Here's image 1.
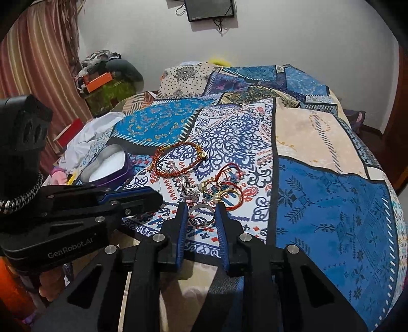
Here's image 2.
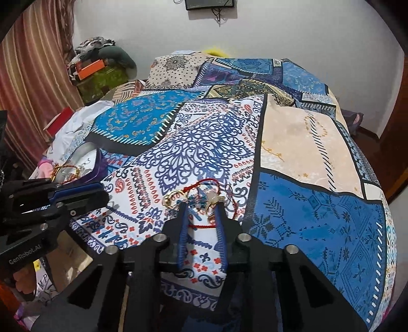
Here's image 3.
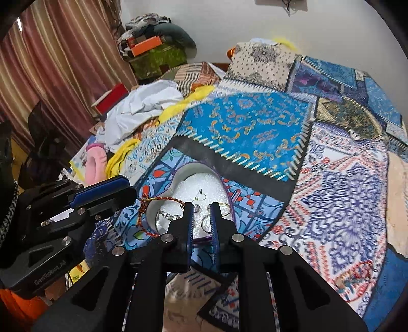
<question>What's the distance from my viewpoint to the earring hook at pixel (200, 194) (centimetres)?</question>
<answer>around 18.2 cm</answer>
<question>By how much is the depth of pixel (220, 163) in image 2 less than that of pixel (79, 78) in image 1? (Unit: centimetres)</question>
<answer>103.1 cm</answer>
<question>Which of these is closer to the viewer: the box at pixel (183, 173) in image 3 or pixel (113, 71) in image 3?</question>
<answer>the box at pixel (183, 173) in image 3</answer>
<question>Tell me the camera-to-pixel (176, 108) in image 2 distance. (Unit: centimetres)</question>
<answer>around 29.6 cm</answer>
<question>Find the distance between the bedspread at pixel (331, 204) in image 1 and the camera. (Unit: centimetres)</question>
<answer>around 10.9 cm</answer>
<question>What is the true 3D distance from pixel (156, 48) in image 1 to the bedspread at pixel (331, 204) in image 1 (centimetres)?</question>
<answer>around 176.0 cm</answer>
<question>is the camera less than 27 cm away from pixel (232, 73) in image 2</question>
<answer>no</answer>
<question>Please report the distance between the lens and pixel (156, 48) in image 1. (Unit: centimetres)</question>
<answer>around 121.2 cm</answer>
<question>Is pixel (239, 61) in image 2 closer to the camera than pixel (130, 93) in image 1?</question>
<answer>yes</answer>
